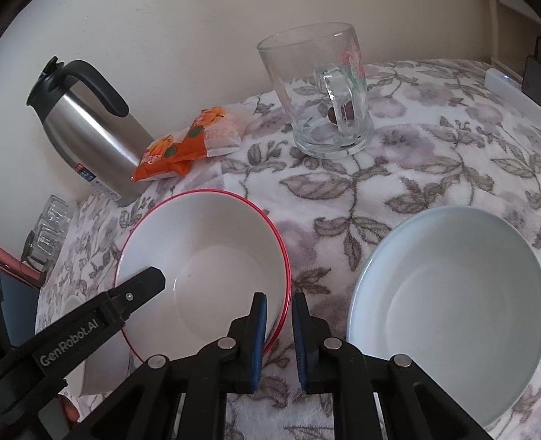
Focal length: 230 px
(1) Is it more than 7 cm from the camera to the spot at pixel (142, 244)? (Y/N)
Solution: Y
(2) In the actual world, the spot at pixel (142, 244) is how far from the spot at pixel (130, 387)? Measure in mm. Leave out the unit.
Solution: 118
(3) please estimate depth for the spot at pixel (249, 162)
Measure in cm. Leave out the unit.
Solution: 23.8
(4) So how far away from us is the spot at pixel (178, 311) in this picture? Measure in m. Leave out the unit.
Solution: 0.158
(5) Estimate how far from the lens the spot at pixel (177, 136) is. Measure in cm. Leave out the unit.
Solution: 28.4
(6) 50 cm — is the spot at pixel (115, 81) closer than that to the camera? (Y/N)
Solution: Y
